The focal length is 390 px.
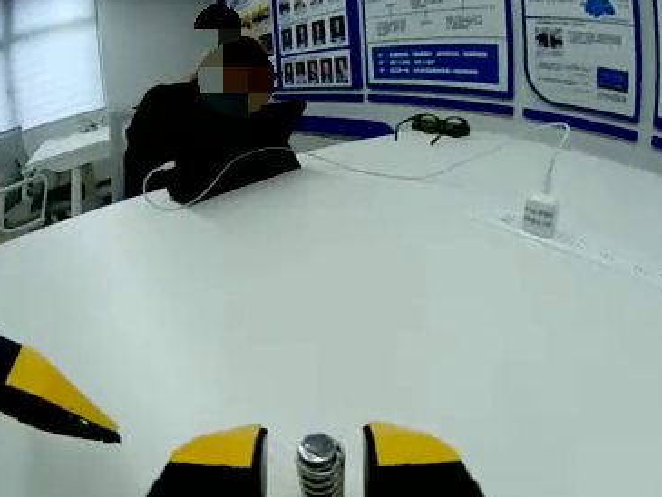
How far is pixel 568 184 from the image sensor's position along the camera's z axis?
1.762ft

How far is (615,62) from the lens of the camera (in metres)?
1.346

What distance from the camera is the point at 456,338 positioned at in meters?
0.234

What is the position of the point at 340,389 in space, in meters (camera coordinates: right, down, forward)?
(0.005, 0.078, 0.203)

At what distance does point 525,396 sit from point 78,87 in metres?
4.667

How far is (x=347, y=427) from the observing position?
17.8cm

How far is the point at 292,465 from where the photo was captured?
0.158 m

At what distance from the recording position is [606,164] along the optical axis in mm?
687

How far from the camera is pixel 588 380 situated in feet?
0.601

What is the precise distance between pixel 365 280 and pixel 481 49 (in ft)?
7.248

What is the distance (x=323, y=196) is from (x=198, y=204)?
0.584 feet

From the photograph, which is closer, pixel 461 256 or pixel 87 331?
pixel 87 331

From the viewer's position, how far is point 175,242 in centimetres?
40.0

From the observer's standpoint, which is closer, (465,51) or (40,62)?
(465,51)

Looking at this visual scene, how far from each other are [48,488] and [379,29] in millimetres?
2921

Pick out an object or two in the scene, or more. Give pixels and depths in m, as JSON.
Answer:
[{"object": "small spring", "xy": [320, 492], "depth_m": 0.108}, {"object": "metal pin", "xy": [320, 445], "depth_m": 0.107}]

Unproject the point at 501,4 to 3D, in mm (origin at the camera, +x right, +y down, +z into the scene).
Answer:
(987, -1385, 1694)

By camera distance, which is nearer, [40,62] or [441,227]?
[441,227]
